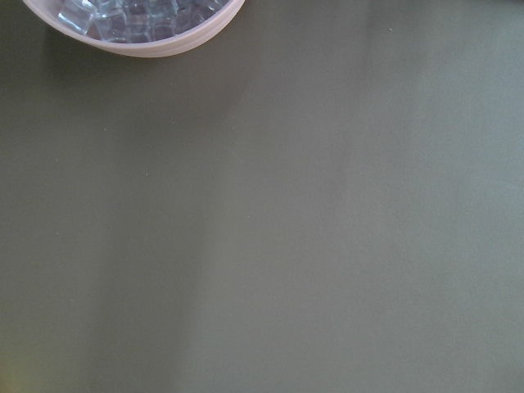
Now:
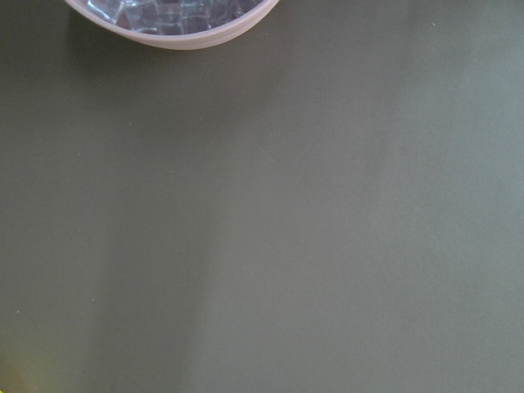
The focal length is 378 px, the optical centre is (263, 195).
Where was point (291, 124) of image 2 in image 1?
[259, 127]
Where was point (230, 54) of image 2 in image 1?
[199, 61]
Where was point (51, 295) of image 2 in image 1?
[31, 296]
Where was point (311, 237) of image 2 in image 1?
[280, 234]
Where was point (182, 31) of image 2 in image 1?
[149, 40]
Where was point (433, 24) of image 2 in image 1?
[390, 29]
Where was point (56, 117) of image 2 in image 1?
[34, 125]
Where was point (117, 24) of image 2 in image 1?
[87, 35]
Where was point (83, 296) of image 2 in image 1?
[62, 296]
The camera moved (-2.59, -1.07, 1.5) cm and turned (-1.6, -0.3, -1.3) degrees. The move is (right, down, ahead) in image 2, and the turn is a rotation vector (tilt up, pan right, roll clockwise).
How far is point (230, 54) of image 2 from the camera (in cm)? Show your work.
Match in image 1: (199, 61)
Lens distortion: small
With the camera's turn undone = (199, 61) rotated by (1.6, 0.3, 1.3) degrees = (204, 48)
Disparity in x = 204 - 230 = -26 px
Pixels from centre = 204 - 263 = -59 px
Depth = (focal length * move right - pixels from centre * move ahead) / disparity = (378 * (-2.59) - (-59) * 1.5) / (-26) = (-979.02 - (-88.5)) / (-26) = -890.52 / (-26) = 34.3 cm
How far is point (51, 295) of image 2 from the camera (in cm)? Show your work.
Match in image 1: (31, 296)
Lens distortion: small
With the camera's turn undone = (31, 296) rotated by (1.6, 0.3, 1.3) degrees = (33, 279)
Disparity in x = 33 - 51 = -18 px
Pixels from centre = 33 - 263 = -230 px
Depth = (focal length * move right - pixels from centre * move ahead) / disparity = (378 * (-2.59) - (-230) * 1.5) / (-18) = (-979.02 - (-345)) / (-18) = -634.02 / (-18) = 35.2 cm
